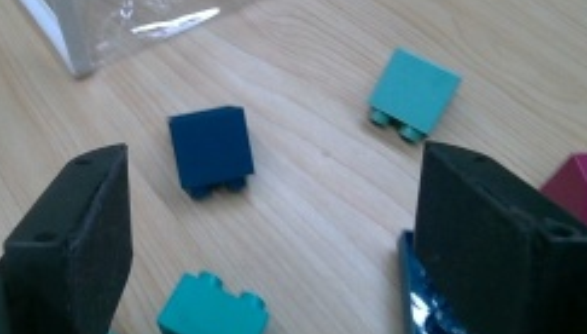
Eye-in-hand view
The Euclidean distance from the teal brick at 211,325 to point 307,255 measures 6.1 centimetres.
Relative to the camera, point 307,255 sits at a depth of 21.6 centimetres.
Of point 329,274 and the teal brick at 211,325, the lower depth value goes to the teal brick at 211,325.
The estimated depth of point 310,325 from the camera is 20.1 centimetres.
The distance separating point 279,3 and point 136,78 is roughly 9.5 centimetres.
In this photo, of point 136,78 and point 281,284, the one closer to the camera is point 281,284.
